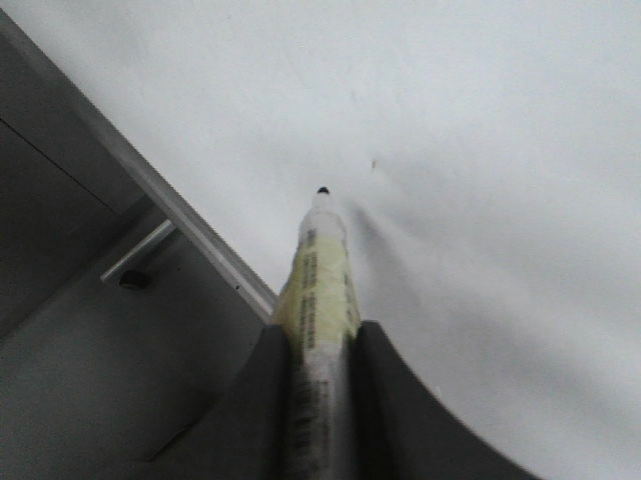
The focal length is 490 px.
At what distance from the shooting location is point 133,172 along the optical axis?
13.22 inches

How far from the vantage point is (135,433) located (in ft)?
3.629

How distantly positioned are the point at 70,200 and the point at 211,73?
0.941m

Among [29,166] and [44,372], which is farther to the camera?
[44,372]

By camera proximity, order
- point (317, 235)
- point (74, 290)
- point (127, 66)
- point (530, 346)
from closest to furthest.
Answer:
point (317, 235)
point (530, 346)
point (127, 66)
point (74, 290)

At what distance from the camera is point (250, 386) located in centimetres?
8.6

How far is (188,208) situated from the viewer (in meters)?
0.309

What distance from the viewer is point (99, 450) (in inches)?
43.55

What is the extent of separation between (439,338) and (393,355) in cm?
11.7

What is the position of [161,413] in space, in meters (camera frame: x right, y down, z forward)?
(-0.366, 0.414, 1.112)

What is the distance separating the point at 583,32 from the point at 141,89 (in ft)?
0.835

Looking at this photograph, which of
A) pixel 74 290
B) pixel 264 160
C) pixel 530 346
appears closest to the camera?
pixel 530 346

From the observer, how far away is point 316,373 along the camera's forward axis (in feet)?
0.330

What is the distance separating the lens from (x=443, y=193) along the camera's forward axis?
187 millimetres

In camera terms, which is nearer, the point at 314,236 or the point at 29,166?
the point at 314,236

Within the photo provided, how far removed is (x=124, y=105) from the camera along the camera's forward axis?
0.327 metres

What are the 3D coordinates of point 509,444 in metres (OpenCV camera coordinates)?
(0.074, 0.086, 0.199)

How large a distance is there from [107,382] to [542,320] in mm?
1198

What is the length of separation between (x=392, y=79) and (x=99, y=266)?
1.231 m

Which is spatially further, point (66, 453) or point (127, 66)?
point (66, 453)

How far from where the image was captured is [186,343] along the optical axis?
1165 mm

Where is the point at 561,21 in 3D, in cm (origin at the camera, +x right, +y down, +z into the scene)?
(6.9, -6.0, 14.3)

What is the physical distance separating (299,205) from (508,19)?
12.5 cm
